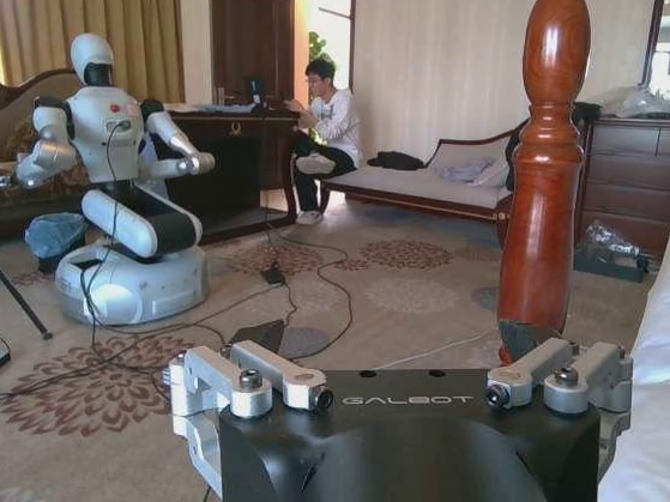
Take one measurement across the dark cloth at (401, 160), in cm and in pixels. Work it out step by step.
Physical size ~ 44.8 cm
Edges: (369, 160), (420, 160)
Size in pixels = 420 - 369 = 51 px
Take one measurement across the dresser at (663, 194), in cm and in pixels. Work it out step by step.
Physical size ~ 79.9 cm
Edges: (661, 257), (666, 119)
Size in pixels = sqrt((666 - 661)**2 + (257 - 119)**2) = 138 px
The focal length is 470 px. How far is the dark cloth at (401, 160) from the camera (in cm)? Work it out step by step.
Distance = focal length * physical size / size in pixels = 470 * 44.8 / 51 = 412.9 cm
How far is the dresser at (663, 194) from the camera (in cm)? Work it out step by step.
Distance = focal length * physical size / size in pixels = 470 * 79.9 / 138 = 272.1 cm
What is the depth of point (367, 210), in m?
4.116
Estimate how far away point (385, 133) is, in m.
4.315
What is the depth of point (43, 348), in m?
1.658
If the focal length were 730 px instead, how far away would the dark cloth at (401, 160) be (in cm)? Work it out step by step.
Distance = focal length * physical size / size in pixels = 730 * 44.8 / 51 = 641.3 cm
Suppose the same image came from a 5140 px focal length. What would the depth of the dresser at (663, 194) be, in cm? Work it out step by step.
Distance = focal length * physical size / size in pixels = 5140 * 79.9 / 138 = 2976.0 cm
